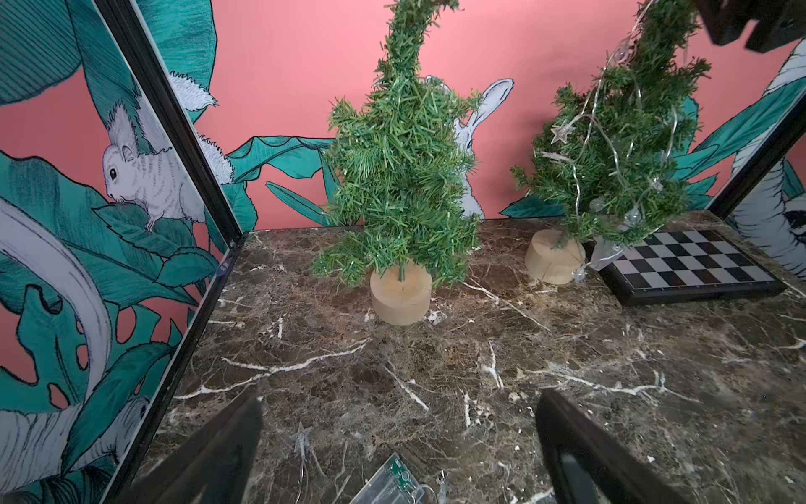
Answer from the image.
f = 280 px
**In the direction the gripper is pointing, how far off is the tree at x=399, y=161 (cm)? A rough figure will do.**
About 22 cm, forward only.

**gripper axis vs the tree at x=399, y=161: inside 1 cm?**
No

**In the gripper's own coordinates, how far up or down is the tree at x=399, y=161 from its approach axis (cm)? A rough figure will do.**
Move 3 cm up.

